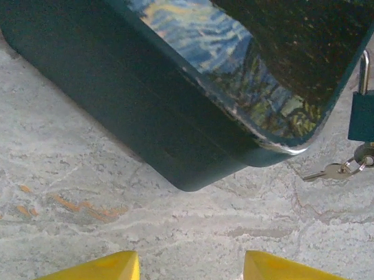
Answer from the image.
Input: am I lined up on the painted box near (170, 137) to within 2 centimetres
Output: Nope.
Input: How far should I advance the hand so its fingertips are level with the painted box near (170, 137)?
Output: 0.021 metres.
